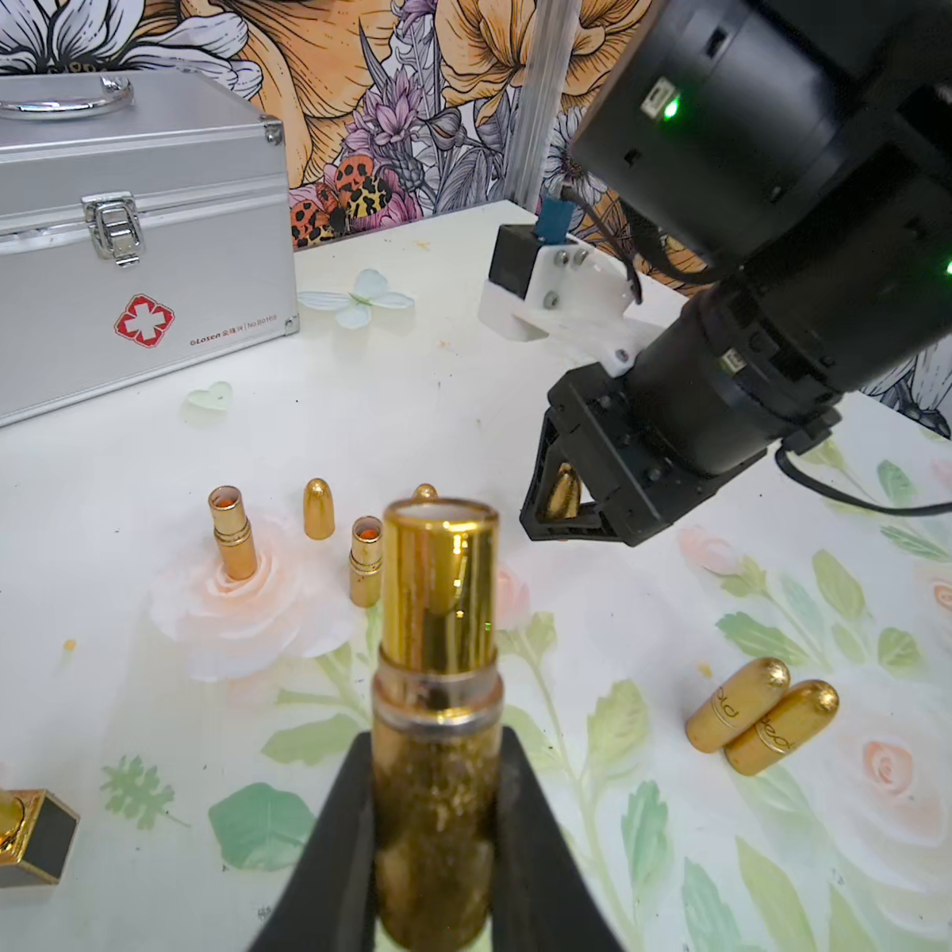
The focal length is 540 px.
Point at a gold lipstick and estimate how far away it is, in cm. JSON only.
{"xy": [436, 696], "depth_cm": 6.9}
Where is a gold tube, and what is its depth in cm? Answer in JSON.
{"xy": [743, 699], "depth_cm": 24.8}
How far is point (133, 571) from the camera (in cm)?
31.6
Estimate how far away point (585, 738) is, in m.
0.280
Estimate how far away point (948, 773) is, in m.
0.289
